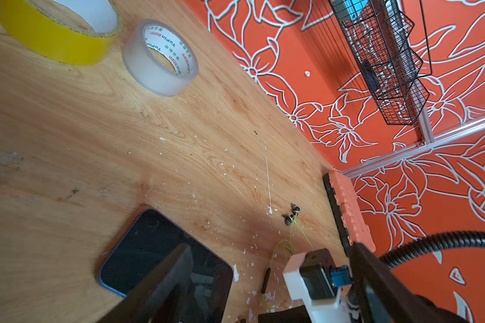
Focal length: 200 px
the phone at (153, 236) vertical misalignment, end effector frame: Down 9.1 centimeters.
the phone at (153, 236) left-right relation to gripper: Left.
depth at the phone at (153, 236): 21.0 centimeters.
